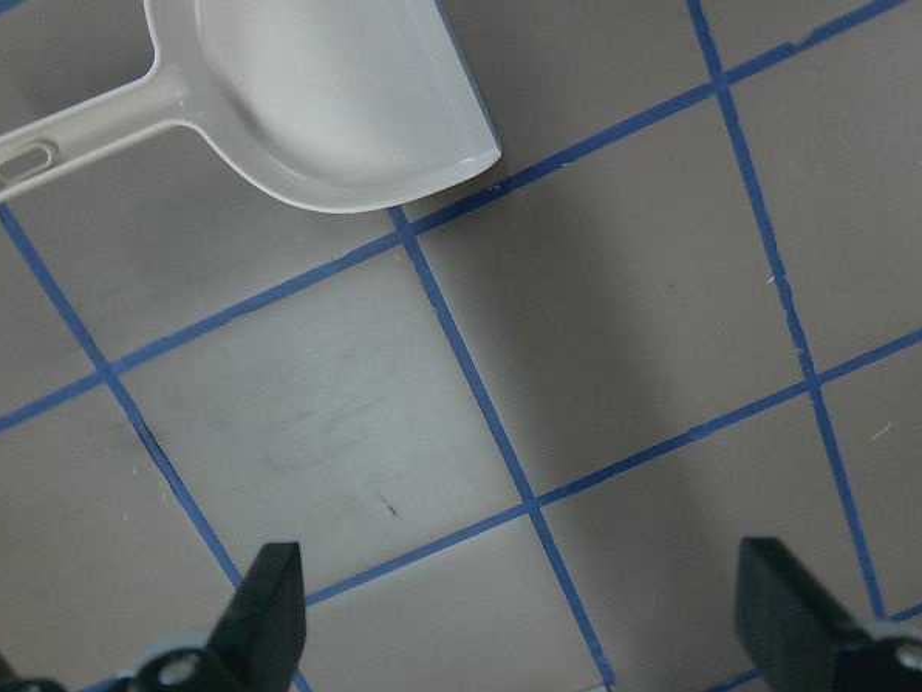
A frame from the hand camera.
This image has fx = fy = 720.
Depth-wise, along the approach, the dustpan handle lies in front of the fingers by 27.6 cm.
With respect to the gripper tips, the lateral displacement of the dustpan handle is 26.0 cm left.
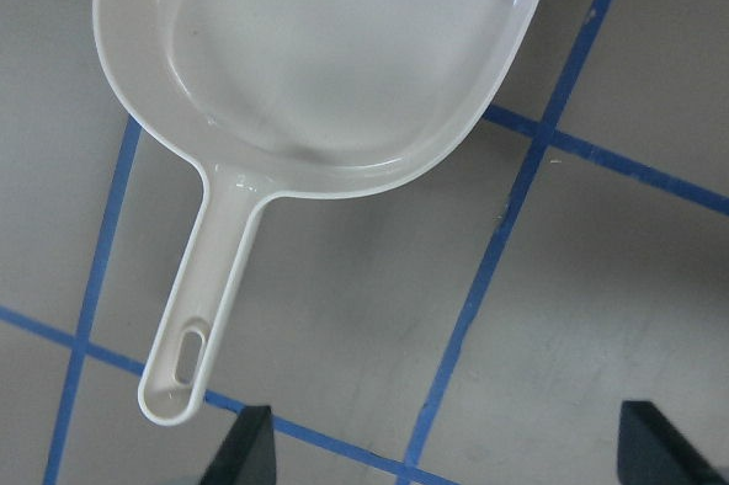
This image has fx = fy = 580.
Depth-wise, along the approach, the dustpan handle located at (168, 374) lies in front of the fingers by 13.3 cm.
With respect to the gripper tips, the lateral displacement of the dustpan handle is 13.8 cm left.
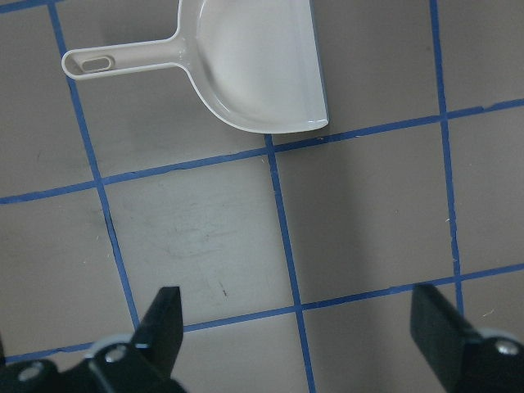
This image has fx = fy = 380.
Depth-wise, along the approach, the dustpan handle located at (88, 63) lies in front of the fingers by 28.7 cm.
With respect to the gripper tips, the lateral displacement of the dustpan handle is 21.7 cm left.
